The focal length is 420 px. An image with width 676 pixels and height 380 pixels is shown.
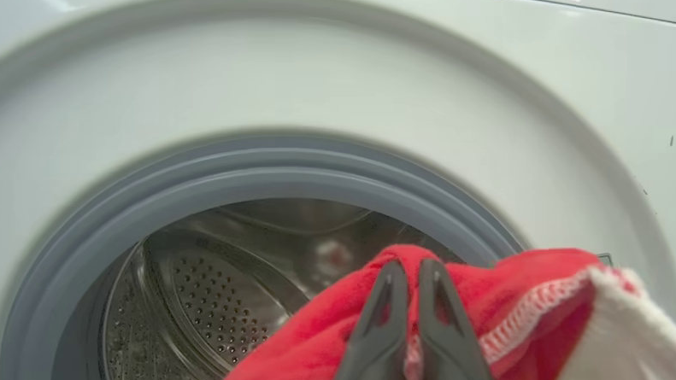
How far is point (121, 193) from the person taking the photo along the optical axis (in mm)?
216

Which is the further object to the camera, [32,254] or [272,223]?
[272,223]

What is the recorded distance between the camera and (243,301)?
568 millimetres

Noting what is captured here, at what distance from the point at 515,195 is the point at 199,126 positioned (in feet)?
0.530

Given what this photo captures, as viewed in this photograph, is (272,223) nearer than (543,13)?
No

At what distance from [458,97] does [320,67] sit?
6.7 cm

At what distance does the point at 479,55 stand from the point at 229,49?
11.5 cm

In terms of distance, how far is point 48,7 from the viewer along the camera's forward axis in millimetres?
190

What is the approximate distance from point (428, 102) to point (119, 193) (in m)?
0.154

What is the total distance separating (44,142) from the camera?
0.213 meters

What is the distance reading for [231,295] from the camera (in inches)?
22.09

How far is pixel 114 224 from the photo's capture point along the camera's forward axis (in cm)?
21.9

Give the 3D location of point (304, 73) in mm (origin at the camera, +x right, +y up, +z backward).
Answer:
(-14, 54, -201)

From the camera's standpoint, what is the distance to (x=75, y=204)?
220 millimetres

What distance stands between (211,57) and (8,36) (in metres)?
0.079

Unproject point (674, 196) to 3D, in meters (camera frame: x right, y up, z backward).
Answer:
(0.179, -0.003, -0.195)

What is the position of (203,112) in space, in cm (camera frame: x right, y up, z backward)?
(-6.1, 3.6, -20.7)

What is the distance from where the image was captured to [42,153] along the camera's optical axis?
0.703 feet

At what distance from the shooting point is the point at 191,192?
0.213 meters

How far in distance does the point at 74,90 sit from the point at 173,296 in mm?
375

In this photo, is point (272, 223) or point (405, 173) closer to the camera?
point (405, 173)
